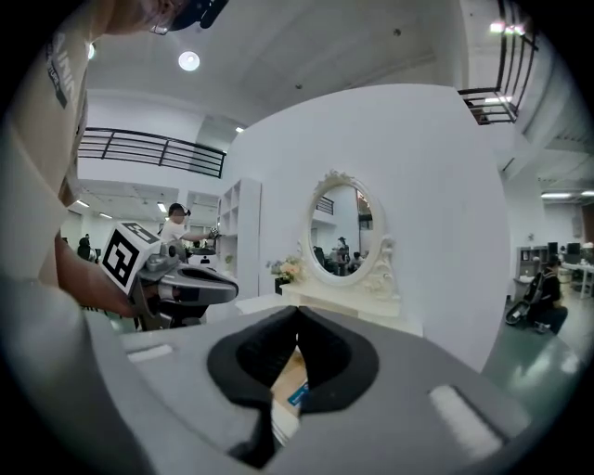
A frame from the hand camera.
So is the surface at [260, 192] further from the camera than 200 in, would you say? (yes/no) No
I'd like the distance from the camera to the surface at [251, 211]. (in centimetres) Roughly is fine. That's 155 cm.
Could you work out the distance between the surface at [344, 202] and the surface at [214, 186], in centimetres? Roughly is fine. Roughly 346 cm.
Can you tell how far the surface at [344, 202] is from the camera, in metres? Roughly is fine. Its depth is about 0.86 m.
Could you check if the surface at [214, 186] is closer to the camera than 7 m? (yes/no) Yes
